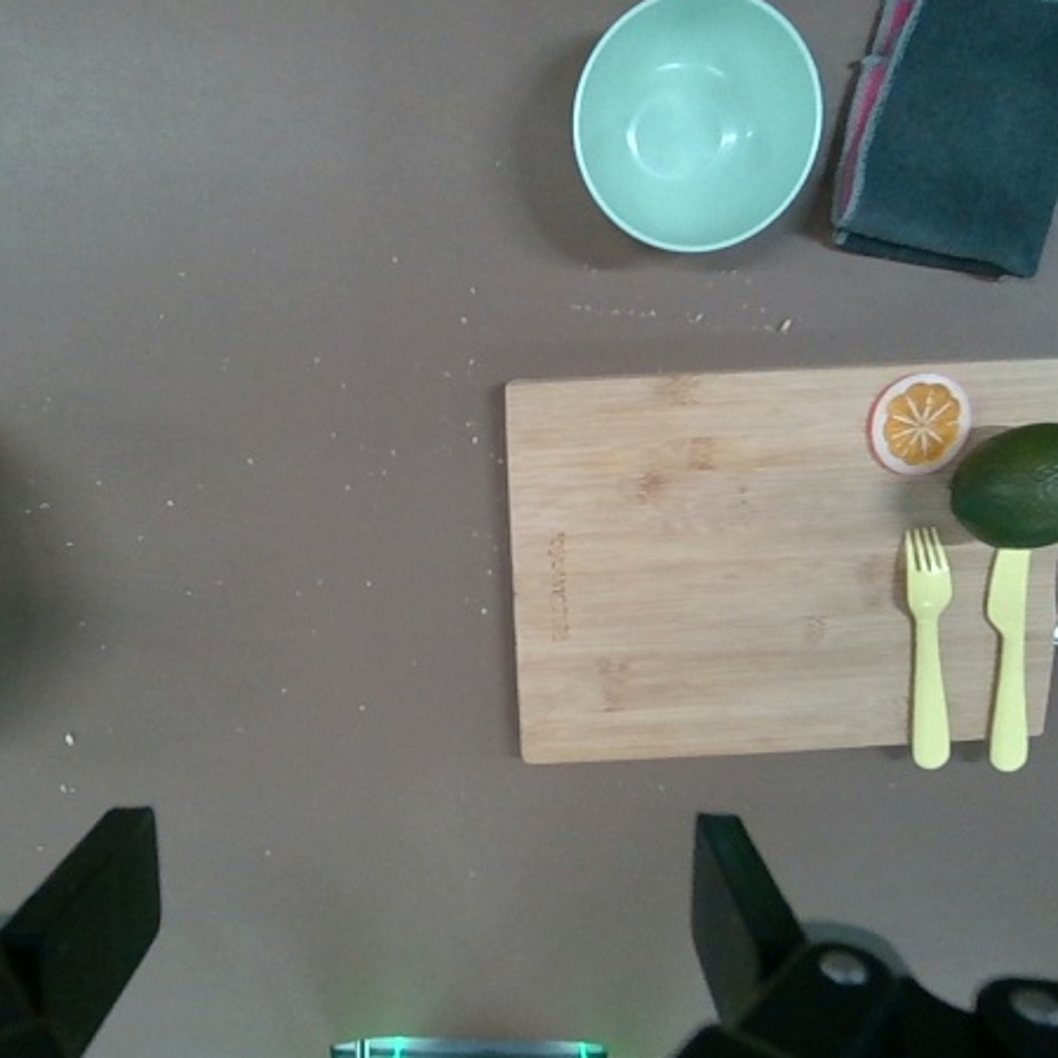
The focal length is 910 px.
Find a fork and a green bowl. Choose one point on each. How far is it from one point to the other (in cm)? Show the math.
Fork: at (929, 588), depth ≈ 52.4 cm
Green bowl: at (701, 95), depth ≈ 46.3 cm
Difference across the image ≈ 29.7 cm
Depth difference = 52.4 - 46.3 = 6.1 cm
Distance = √(difference across the image² + depth difference²) = √(29.7² + 6.1²) = 30.3 cm
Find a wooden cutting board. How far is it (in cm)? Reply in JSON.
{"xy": [706, 523], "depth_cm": 52.4}
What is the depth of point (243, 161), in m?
0.485
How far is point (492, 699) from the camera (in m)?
0.568
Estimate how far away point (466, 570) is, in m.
0.545
